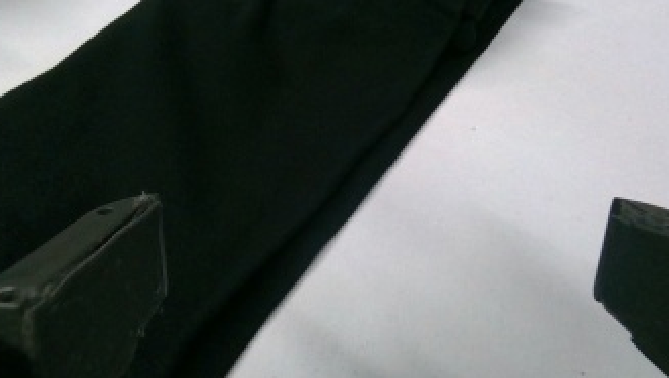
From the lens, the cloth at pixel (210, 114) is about 0.21 meters away.
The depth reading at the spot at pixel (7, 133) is 0.20 meters.
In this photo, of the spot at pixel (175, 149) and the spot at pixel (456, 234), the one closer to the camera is the spot at pixel (456, 234).
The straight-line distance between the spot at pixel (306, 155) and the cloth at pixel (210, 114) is 0.05 meters.
